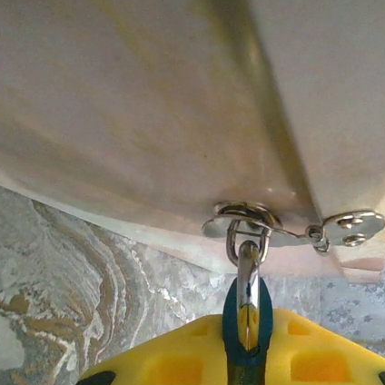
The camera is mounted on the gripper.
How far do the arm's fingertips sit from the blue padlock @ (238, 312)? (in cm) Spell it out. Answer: Two centimetres
